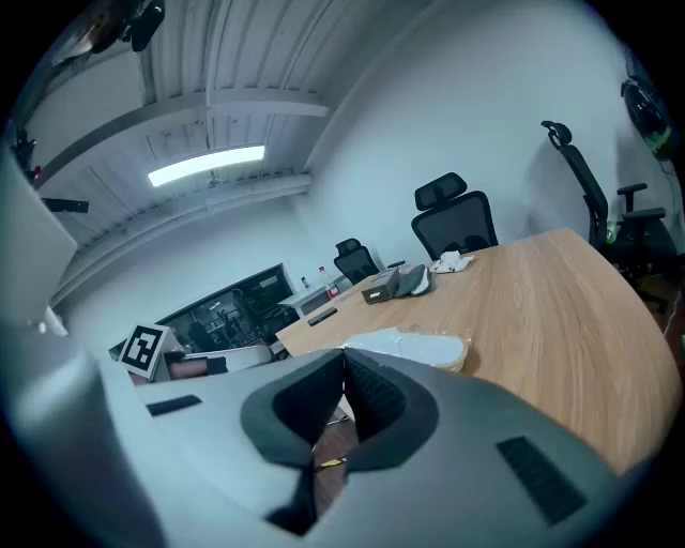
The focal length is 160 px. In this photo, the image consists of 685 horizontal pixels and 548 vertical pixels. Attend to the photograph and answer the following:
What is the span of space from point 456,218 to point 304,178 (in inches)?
99.05

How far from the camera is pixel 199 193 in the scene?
183.9 centimetres

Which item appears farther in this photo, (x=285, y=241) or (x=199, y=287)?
(x=285, y=241)

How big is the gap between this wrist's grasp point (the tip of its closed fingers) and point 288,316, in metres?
2.237

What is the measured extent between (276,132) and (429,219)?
239.2 cm

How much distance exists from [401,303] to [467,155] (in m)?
1.371

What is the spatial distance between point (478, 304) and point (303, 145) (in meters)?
3.033

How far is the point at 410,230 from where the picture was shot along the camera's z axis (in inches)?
65.26

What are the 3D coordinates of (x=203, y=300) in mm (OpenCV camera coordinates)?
(-2243, 460, 2144)

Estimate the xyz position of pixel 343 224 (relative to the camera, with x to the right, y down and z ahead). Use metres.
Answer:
(0.016, -0.738, 2.441)

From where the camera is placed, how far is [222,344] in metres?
2.218

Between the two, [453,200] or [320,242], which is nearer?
[453,200]

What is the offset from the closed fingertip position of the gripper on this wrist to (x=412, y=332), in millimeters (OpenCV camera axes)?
(176, 92, 251)

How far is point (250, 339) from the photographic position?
2439 millimetres

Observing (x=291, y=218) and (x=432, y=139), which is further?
(x=291, y=218)

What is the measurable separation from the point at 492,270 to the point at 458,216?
0.677 meters

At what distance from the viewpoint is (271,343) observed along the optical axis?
192.4 centimetres

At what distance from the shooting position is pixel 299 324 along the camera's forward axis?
853 millimetres

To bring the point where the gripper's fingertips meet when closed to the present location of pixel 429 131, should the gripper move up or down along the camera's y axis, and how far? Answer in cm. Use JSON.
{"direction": "up", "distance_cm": 128.2}

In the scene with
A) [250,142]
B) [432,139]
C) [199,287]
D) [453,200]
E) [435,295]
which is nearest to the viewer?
[435,295]

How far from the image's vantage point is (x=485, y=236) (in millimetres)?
806

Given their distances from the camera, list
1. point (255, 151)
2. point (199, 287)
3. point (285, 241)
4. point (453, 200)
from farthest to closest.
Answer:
point (285, 241) → point (199, 287) → point (255, 151) → point (453, 200)

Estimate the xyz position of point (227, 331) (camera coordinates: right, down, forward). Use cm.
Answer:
(-190.9, 99.0, 228.4)

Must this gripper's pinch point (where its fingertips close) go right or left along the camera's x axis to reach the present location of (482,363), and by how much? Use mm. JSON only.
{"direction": "right", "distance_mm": 220}

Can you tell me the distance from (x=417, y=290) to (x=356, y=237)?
1.877 metres

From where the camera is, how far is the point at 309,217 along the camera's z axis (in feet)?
9.735

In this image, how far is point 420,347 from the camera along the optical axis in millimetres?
255
